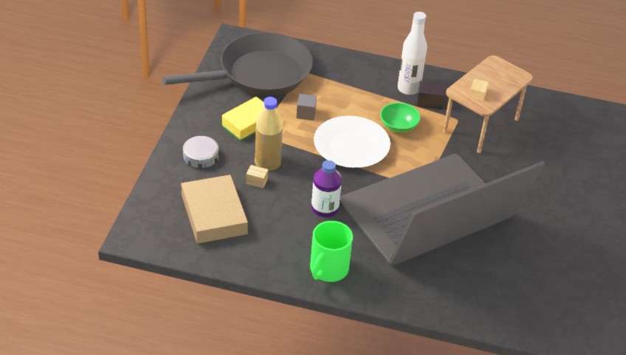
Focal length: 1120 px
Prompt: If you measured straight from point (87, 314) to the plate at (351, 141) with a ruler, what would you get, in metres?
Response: 1.15 m.

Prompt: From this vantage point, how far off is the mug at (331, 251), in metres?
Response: 2.37 m.

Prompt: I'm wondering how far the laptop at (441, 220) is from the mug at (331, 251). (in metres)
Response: 0.25 m.

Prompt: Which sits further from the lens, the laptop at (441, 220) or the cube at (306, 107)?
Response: The cube.

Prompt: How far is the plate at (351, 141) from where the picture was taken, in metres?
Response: 2.77 m.

